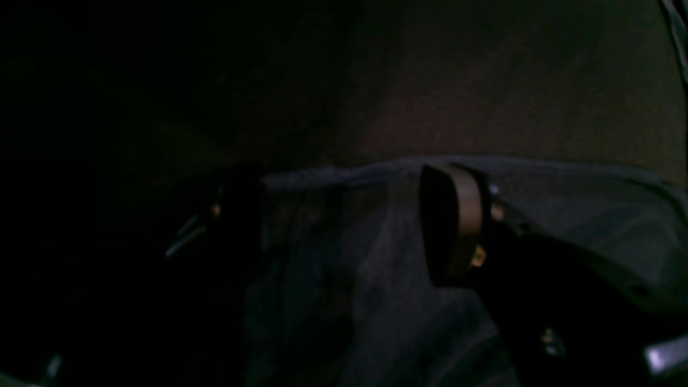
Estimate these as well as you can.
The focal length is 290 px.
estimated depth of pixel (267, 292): 0.127 m.
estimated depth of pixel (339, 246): 0.138 m.
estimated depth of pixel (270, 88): 0.116 m.
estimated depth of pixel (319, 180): 0.129 m.
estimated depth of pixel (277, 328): 0.129 m.
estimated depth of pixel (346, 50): 0.125 m.
